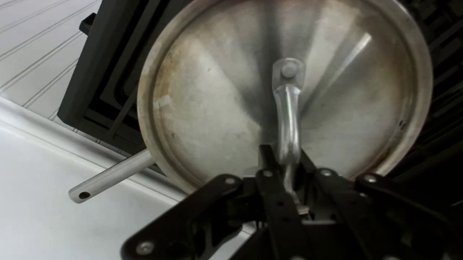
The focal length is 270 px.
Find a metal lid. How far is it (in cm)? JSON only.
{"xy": [354, 38], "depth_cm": 14.4}
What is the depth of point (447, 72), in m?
0.335
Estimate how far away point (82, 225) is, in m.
0.447
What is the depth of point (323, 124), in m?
0.167
